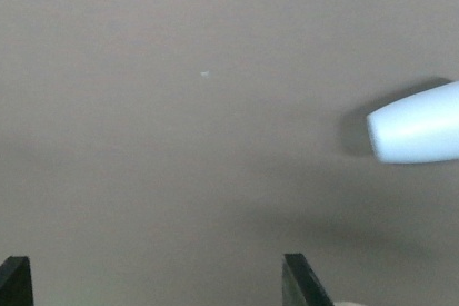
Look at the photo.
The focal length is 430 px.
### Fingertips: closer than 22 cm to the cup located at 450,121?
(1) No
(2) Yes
1

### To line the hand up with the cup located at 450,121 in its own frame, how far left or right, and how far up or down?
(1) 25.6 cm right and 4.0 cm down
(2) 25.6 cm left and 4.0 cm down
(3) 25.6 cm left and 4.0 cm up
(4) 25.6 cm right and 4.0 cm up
4

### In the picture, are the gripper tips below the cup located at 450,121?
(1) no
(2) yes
2

